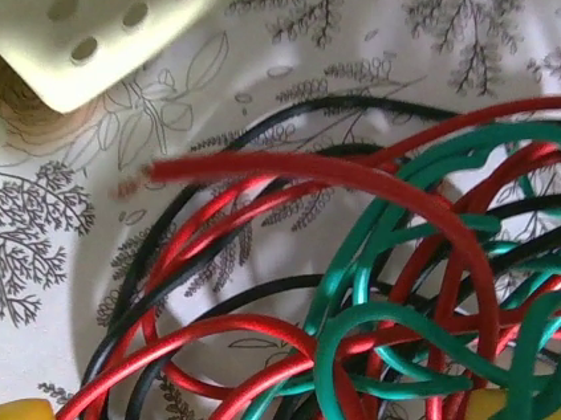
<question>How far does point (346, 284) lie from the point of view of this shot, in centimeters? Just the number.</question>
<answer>9.7</answer>
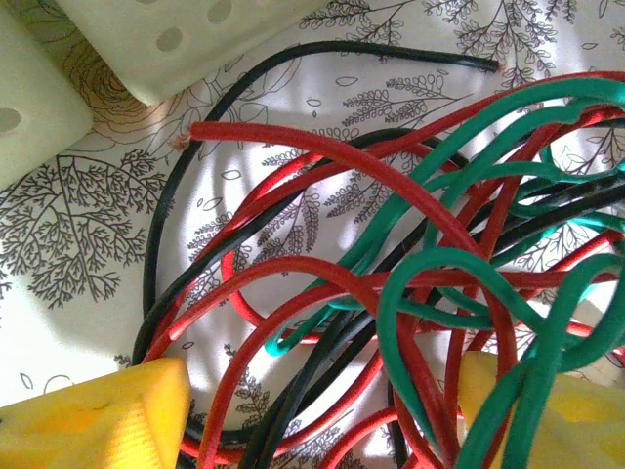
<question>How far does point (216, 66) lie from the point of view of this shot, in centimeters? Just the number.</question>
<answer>11.3</answer>
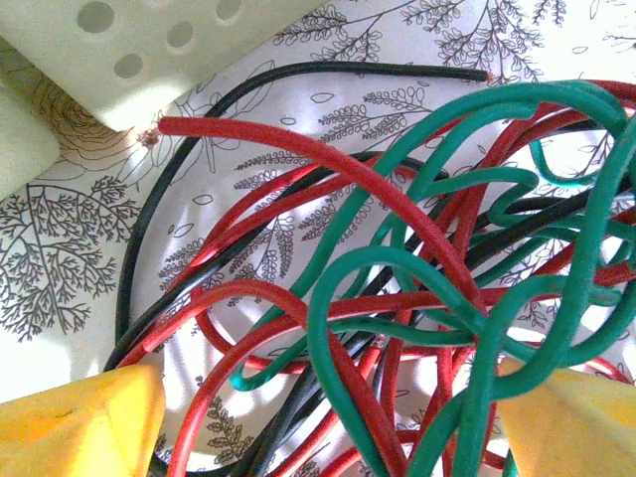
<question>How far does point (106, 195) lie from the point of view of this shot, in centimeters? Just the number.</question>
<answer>11.0</answer>
